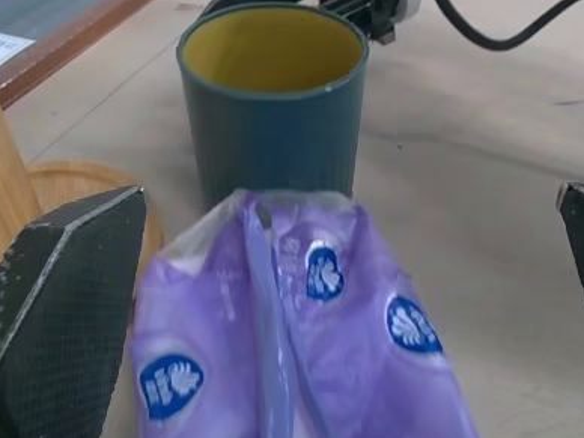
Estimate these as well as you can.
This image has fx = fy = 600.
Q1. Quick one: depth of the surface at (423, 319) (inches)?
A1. Close to 8.3 in.

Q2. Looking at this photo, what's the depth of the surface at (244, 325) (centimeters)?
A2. The depth is 21.0 cm.

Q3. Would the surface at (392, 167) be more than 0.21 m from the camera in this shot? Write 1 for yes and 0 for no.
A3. 1

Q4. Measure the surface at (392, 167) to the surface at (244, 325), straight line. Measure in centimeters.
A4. Around 15.0 cm.

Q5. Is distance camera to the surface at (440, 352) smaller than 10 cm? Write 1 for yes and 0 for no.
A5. 0

